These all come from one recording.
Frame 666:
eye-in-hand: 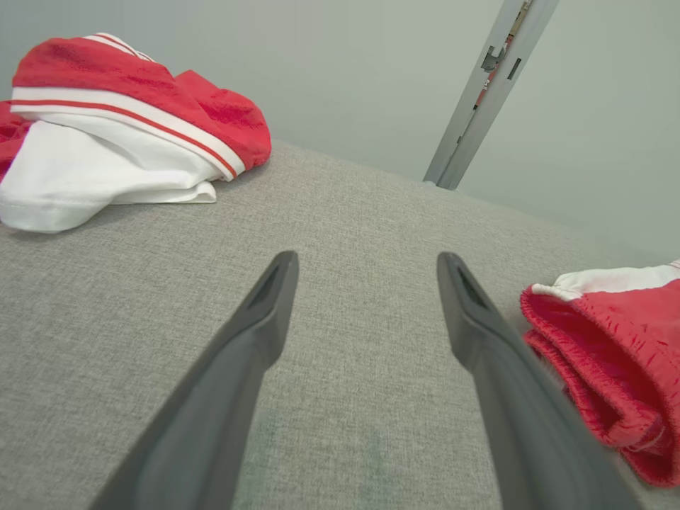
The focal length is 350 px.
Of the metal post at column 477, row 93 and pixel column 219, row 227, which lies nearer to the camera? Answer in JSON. {"result": "pixel column 219, row 227"}
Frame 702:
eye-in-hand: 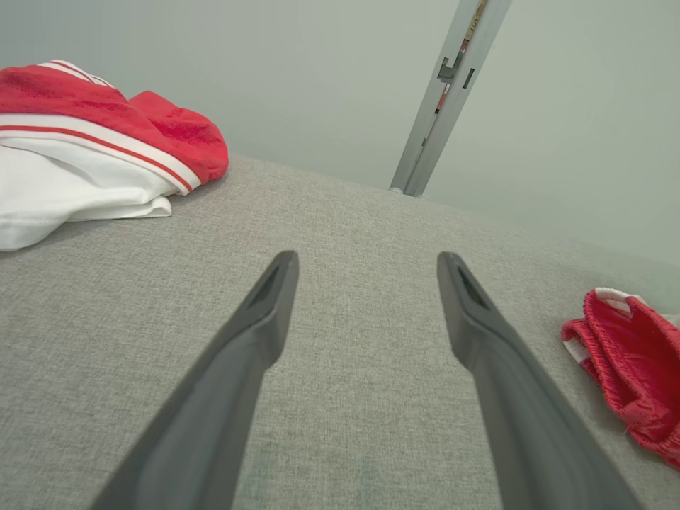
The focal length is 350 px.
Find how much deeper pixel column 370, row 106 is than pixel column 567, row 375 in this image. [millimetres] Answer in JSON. {"result_mm": 385}
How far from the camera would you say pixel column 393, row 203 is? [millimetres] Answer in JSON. {"result_mm": 382}
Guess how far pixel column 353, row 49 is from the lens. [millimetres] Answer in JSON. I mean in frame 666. {"result_mm": 550}
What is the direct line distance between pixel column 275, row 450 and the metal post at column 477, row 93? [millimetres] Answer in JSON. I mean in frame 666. {"result_mm": 632}
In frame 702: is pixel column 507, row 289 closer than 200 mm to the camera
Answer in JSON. {"result": false}
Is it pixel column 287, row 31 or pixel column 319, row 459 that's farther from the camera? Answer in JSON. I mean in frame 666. {"result": "pixel column 287, row 31"}
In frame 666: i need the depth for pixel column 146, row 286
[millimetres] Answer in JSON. {"result_mm": 186}
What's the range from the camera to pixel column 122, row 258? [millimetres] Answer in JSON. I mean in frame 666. {"result_mm": 196}
